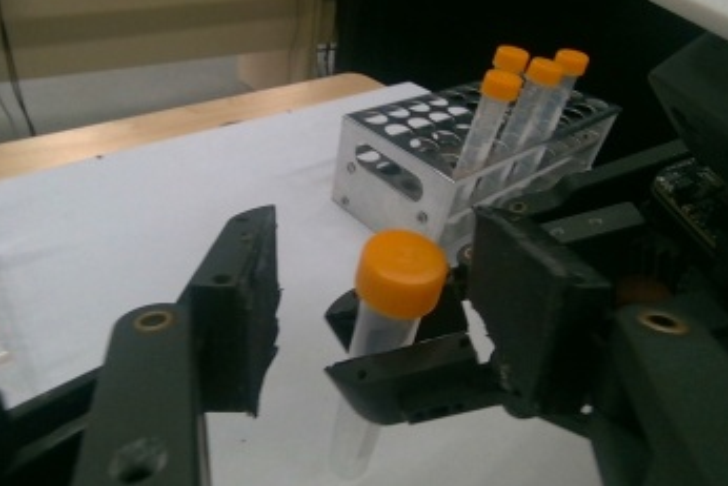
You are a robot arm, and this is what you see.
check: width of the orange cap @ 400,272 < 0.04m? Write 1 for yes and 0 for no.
1
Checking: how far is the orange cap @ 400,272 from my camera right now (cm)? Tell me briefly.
The range from the camera to the orange cap @ 400,272 is 11.1cm.
